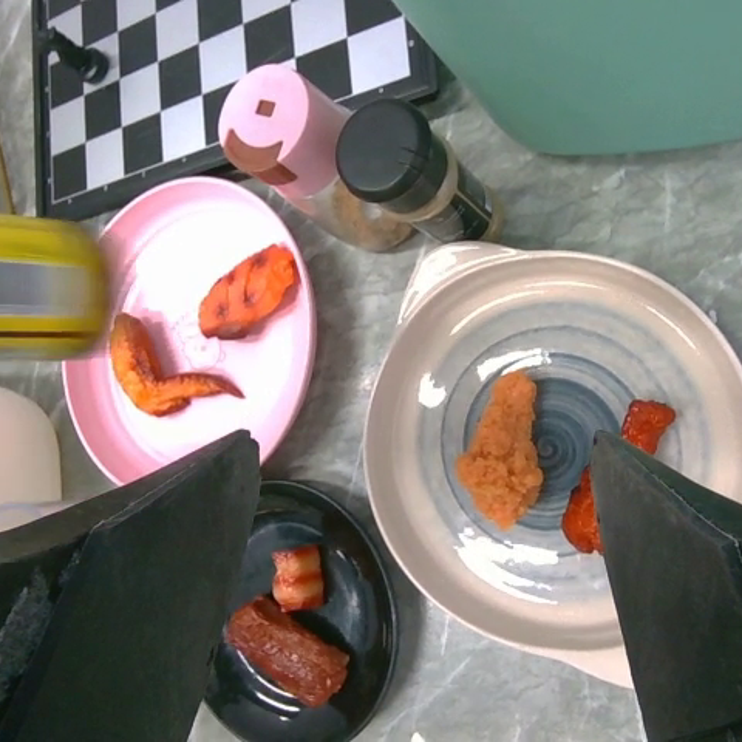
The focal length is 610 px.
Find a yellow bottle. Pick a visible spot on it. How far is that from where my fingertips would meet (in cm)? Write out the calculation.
Where the fingertips would meet: pixel (422, 443), depth ≈ 14.9 cm
Yellow bottle: pixel (22, 279), depth ≈ 16.4 cm
Ahead = object depth − fingertip depth = 16.4 − 14.9 = 1.5 cm
Right of the fingertips ≈ -11.0 cm
Down from the fingertips ≈ -4.3 cm
Straight-line distance = √(ahead² + right² + down²) = √(1.5² + (-11.0)² + (-4.3)²) = 11.9 cm
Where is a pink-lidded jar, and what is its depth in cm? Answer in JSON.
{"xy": [280, 124], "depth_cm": 25.0}
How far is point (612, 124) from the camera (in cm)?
26.0
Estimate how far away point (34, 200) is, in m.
0.47
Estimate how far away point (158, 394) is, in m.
0.38
